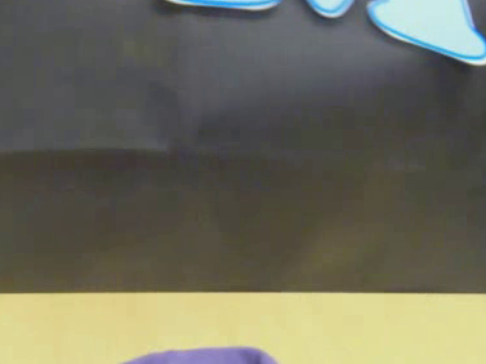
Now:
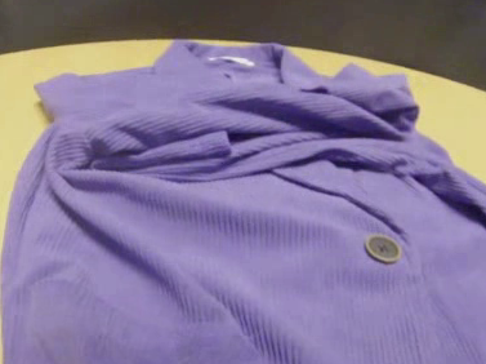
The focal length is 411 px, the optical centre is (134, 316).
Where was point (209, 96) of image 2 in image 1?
out of view
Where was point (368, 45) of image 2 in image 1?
[373, 276]
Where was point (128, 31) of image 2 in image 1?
[60, 274]
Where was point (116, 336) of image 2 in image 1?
out of view
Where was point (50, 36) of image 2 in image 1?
out of view
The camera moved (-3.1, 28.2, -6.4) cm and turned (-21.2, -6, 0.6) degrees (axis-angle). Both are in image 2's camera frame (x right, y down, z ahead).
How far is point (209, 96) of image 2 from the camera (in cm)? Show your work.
Same point in image 1: out of view, so can't triangulate
Depth by eye ≈ 25.6 cm
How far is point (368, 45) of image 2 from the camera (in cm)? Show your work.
Same point in image 1: (373, 276)
Lens distortion: too large to triangulate
Depth by eye ≈ 45.9 cm
